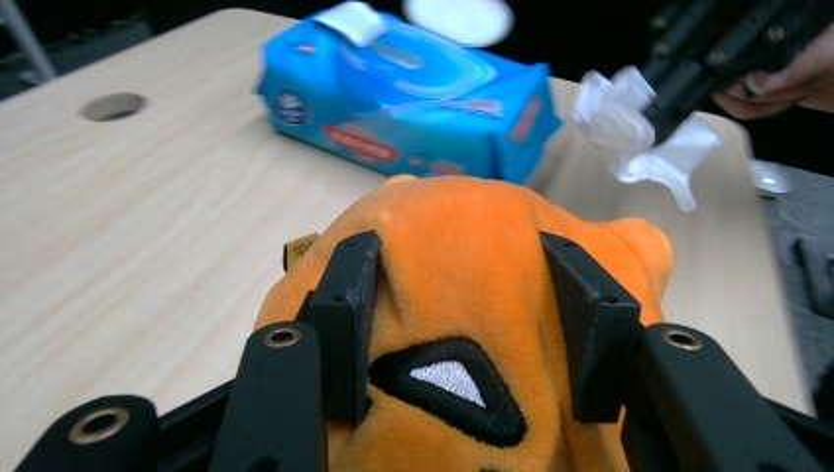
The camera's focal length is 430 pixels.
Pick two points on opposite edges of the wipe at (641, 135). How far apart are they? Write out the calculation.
Actual size ≈ 7.2 cm
Opposite edges: (581, 89), (692, 174)
Size in the image = √((692 - 581)² + (174 - 89)²) = 140 px
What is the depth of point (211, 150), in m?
0.33
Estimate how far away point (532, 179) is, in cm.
32.1
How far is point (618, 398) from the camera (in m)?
0.08
